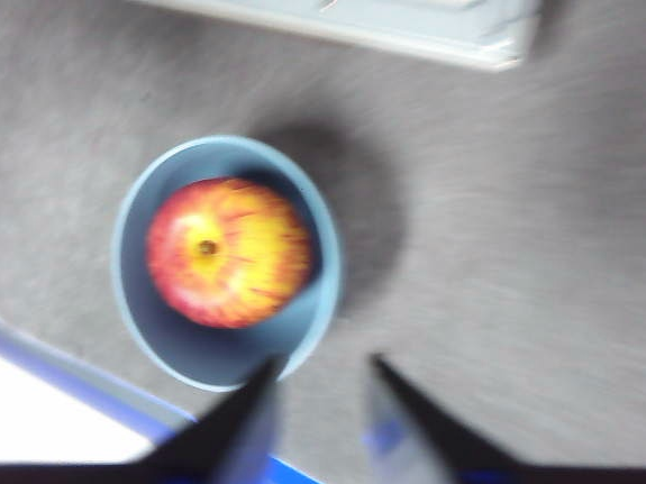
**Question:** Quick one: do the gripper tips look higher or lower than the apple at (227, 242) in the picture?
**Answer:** In the picture, the gripper tips appear lower than the apple at (227, 242).

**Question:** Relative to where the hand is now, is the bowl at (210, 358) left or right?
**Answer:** My answer: left.

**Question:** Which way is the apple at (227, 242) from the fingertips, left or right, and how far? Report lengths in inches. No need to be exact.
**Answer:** Something like 2 in to the left.

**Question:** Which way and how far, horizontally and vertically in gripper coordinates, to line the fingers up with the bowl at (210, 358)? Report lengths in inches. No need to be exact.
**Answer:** The gripper should go 2 in to the left and 3 in down.

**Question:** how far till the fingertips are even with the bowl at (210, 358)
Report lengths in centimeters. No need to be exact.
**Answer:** 11 cm from the fingertips.

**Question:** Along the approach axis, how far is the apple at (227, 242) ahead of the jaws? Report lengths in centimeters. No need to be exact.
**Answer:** 10 cm more.

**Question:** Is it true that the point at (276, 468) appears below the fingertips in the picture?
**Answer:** Yes.

